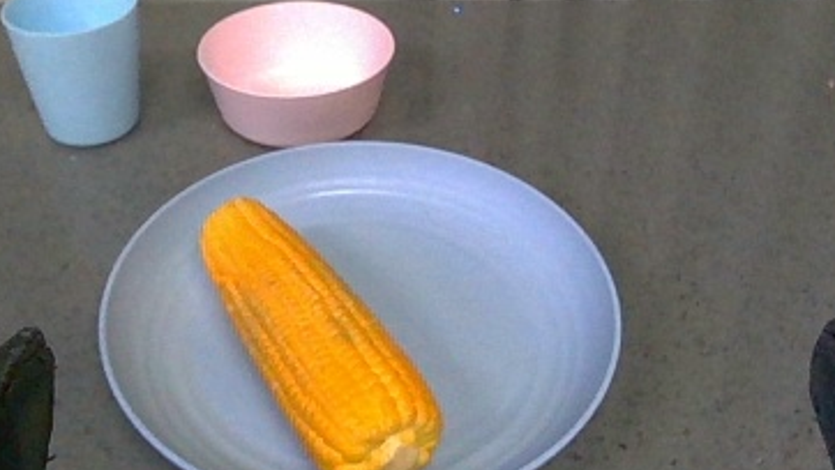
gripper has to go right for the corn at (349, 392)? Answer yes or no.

no

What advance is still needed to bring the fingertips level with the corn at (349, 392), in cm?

16.9

